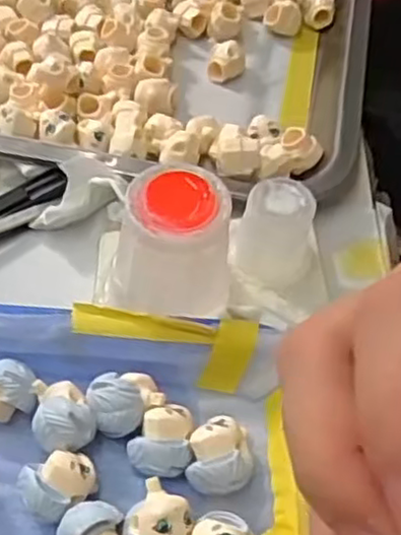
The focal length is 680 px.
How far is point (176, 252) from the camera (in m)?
0.26
